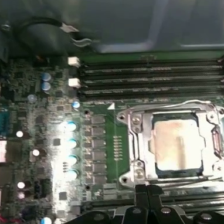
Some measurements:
dist the cpu cover near [138, 138] to pixel [25, 140]: 10 cm
depth at pixel [10, 40]: 19 cm
estimated depth of the cpu cover near [138, 138]: 20 cm
